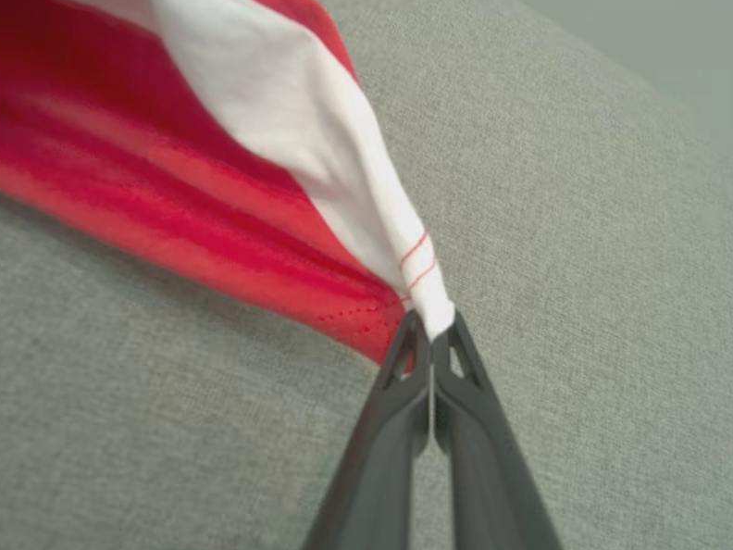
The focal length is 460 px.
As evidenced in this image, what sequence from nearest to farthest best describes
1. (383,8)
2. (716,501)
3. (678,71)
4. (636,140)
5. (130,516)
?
(130,516), (716,501), (383,8), (636,140), (678,71)

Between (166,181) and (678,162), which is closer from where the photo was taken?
(166,181)

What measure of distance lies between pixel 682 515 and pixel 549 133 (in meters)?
0.195

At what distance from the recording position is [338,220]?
4.94 inches

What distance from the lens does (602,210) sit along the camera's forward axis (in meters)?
0.232

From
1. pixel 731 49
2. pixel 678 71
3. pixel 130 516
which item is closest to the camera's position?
pixel 130 516

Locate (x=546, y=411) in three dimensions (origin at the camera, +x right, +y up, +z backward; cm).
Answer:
(7.1, -5.4, -17.2)

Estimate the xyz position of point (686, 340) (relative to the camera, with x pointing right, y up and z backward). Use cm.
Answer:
(16.1, -3.3, -21.2)

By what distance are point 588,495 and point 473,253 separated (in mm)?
105

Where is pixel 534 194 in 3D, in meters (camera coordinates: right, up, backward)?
(0.083, 0.040, -0.219)

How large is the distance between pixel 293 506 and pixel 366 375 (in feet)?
0.149

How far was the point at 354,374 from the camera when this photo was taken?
0.513 ft

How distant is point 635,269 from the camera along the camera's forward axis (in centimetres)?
22.1

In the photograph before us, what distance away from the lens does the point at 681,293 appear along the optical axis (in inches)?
8.88

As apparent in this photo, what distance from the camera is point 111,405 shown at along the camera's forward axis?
13.5cm

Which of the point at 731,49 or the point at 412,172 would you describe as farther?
the point at 731,49

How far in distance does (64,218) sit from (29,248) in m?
0.013

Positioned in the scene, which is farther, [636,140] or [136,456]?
[636,140]

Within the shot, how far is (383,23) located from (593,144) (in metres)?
0.137

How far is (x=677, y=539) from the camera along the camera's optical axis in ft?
0.551

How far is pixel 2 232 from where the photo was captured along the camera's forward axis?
14.4 centimetres

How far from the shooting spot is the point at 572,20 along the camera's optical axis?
22.45 inches

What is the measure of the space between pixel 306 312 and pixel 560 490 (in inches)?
4.59
